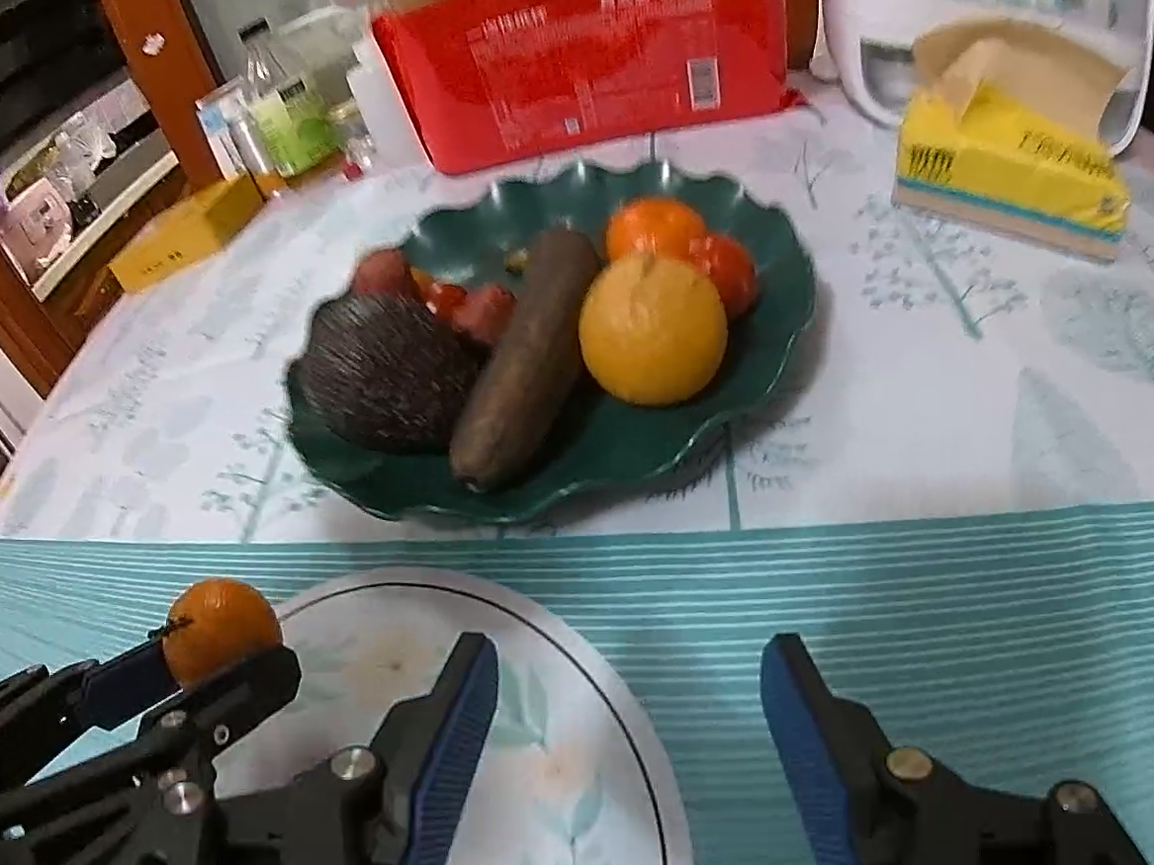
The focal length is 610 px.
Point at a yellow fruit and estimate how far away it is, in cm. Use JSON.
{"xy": [651, 327], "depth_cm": 18.8}
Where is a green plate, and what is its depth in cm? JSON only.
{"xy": [606, 444], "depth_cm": 21.3}
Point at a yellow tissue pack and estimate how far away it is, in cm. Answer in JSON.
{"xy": [1002, 149], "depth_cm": 23.1}
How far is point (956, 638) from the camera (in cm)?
15.7
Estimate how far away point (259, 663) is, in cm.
13.7
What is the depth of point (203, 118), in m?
0.463
